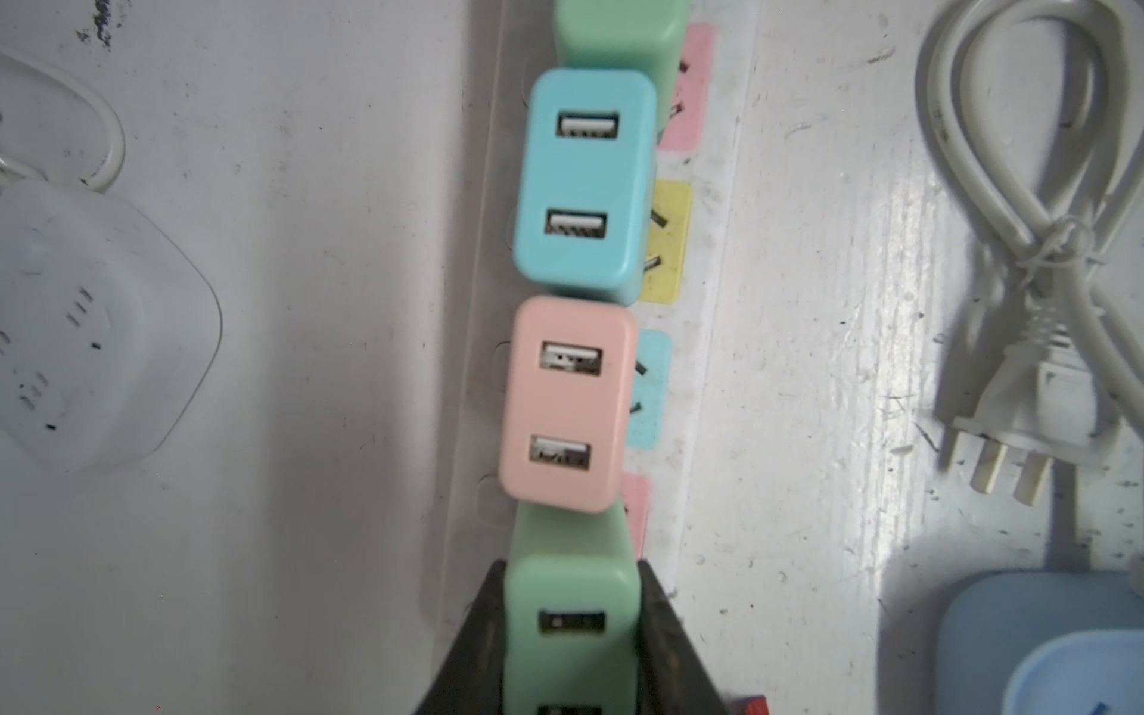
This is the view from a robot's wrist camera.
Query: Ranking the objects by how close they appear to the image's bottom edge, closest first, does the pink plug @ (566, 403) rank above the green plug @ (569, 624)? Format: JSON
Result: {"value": "no"}
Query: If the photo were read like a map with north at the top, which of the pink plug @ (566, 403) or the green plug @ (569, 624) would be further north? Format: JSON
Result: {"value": "the pink plug"}
